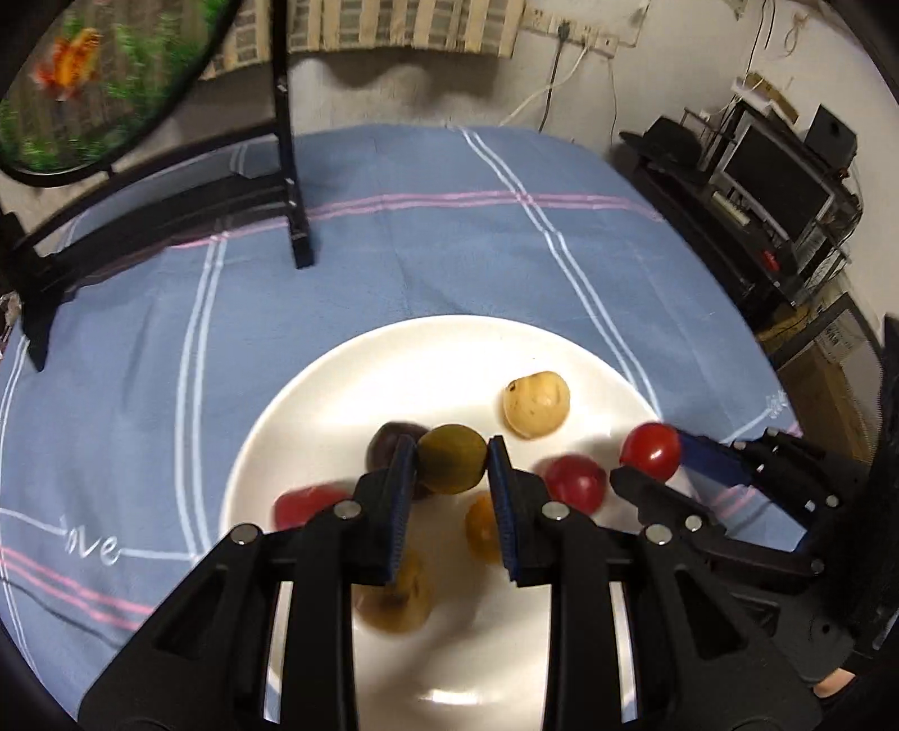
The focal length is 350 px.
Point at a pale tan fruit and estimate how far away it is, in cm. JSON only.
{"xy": [537, 405], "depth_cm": 18.1}
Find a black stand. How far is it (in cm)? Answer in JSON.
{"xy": [293, 169], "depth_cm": 24.3}
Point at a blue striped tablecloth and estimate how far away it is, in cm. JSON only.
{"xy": [394, 237], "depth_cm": 28.1}
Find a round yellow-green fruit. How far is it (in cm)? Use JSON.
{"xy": [453, 459], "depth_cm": 11.4}
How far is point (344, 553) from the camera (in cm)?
6.4
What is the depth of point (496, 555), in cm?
14.1
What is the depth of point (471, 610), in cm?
14.5
